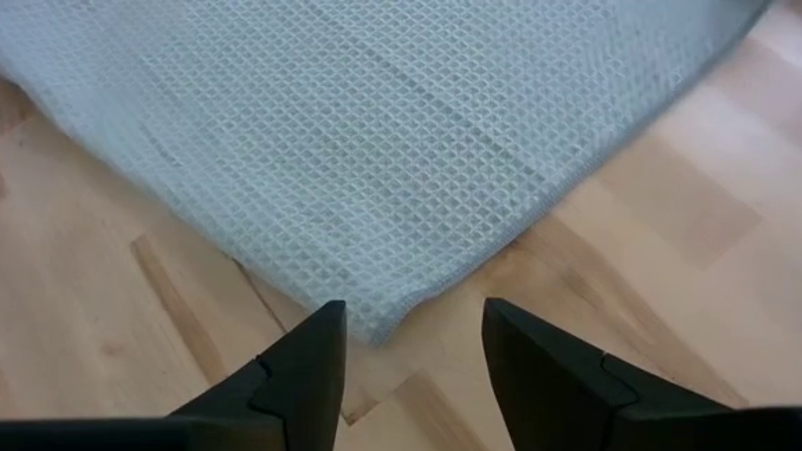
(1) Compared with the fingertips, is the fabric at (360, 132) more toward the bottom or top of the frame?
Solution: top
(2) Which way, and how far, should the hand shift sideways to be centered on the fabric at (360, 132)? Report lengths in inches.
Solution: 0.9 in to the left
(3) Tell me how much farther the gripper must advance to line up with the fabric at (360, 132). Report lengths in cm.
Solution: 17.3 cm
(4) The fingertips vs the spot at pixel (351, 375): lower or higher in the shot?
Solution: higher
